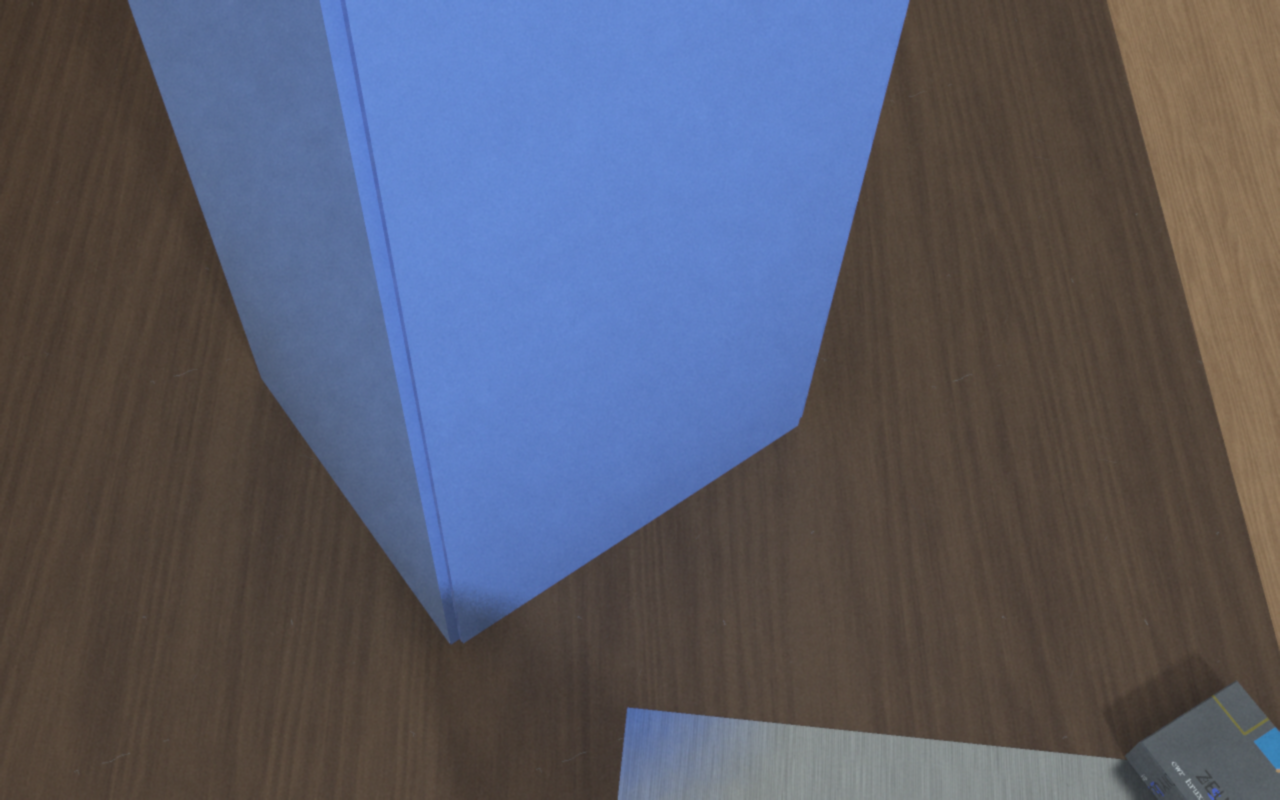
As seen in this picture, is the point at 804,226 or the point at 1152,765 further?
the point at 1152,765

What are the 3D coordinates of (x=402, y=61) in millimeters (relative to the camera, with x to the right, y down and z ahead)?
(-73, -105, 440)

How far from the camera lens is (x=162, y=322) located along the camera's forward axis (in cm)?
92.9

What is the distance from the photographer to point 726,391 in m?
0.79

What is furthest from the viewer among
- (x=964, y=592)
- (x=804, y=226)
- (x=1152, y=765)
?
(x=964, y=592)

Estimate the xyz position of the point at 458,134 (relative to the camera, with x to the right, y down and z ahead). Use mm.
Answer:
(-62, -90, 483)

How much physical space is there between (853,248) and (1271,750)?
1.346 ft

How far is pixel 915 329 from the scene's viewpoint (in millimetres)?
948

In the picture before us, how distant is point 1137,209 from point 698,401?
1.372 feet

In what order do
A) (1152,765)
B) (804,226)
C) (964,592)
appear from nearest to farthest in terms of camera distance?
(804,226) < (1152,765) < (964,592)

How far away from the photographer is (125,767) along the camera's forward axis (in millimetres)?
776

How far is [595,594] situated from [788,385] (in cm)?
16.8

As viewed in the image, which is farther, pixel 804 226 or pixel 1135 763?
pixel 1135 763

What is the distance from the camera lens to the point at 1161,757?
2.531 feet

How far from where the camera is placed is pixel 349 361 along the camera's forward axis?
2.101 ft

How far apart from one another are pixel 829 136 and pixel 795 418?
0.28m

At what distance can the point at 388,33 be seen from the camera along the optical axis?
0.43m

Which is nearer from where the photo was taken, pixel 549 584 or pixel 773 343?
pixel 773 343

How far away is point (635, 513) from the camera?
0.84 meters

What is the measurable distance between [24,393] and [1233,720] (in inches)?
29.34

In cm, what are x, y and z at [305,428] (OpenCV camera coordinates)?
(-20.2, 1.7, 86.0)

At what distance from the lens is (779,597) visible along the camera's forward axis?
84.2 centimetres

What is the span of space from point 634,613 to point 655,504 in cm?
6.6
